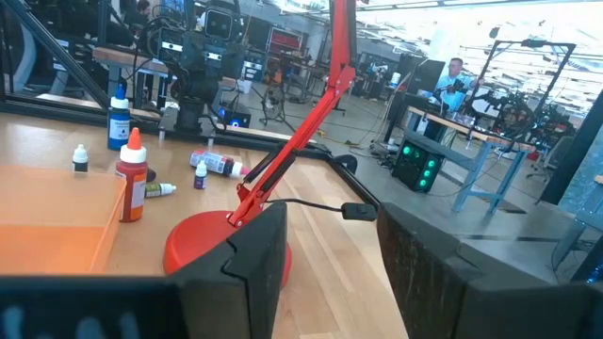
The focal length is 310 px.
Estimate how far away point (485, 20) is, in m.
3.592
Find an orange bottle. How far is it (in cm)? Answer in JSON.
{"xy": [130, 168], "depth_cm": 35.9}
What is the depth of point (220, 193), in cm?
50.9
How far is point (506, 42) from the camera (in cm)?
326.8
